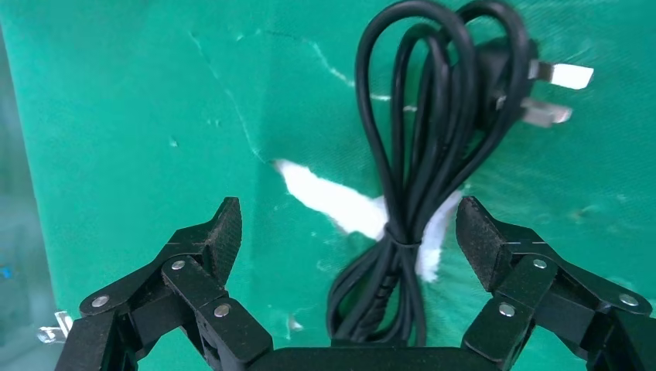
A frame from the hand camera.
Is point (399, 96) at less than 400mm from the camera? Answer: Yes.
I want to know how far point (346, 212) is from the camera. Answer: 191mm.
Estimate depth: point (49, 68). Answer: 240mm.
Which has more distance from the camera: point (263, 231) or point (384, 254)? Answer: Point (263, 231).
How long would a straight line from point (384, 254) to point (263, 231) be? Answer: 84mm.
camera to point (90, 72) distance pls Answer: 227mm.
